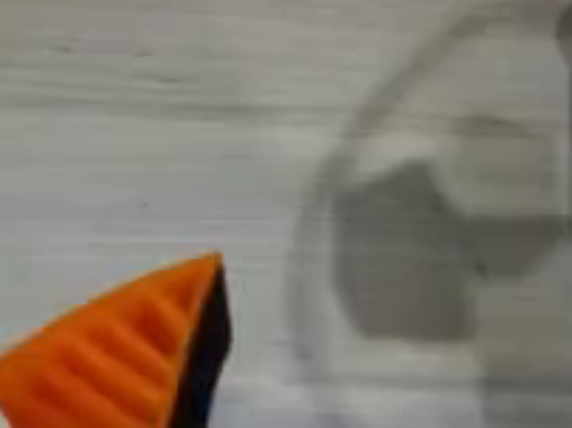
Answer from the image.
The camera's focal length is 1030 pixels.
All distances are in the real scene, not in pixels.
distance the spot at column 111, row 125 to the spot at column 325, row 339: 10.3 centimeters
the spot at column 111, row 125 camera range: 36.5 centimeters
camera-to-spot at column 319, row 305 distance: 35.9 centimeters
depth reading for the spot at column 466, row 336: 35.0 centimeters
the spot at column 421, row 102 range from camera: 34.3 centimeters
